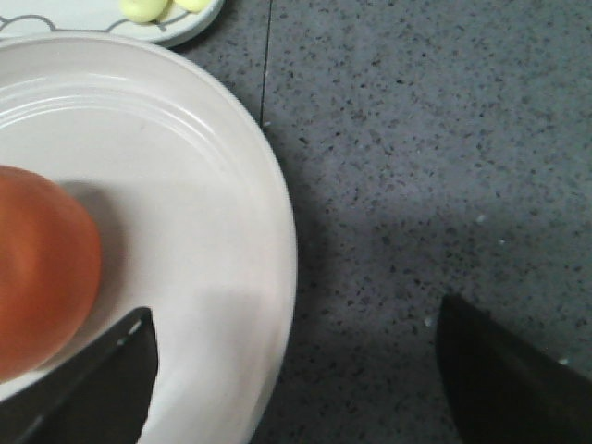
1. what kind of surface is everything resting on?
it's a dark grey speckled surface, like a stone countertop.
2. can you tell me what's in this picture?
a rounded orange-red object sits on a white plate, with part of another dish holding small yellow things at the top and two dark gripper fingers at the bottom.
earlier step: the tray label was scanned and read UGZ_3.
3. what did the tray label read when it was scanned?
the tray label read UGZ_3.
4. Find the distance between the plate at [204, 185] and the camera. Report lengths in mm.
175 mm
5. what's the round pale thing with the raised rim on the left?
it looks like a plain white plate or shallow dish.
